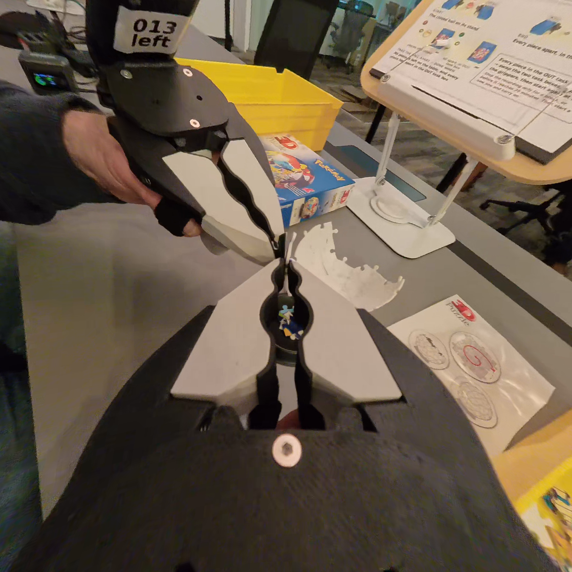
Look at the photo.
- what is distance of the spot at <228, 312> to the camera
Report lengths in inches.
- around 3.6 in
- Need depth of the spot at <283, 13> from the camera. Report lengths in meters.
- around 1.161 m
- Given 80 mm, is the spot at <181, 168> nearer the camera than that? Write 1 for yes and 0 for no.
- 0
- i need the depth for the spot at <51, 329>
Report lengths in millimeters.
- around 224 mm
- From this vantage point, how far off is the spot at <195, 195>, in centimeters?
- around 14.5 cm
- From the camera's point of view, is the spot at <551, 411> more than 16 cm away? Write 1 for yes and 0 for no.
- 1
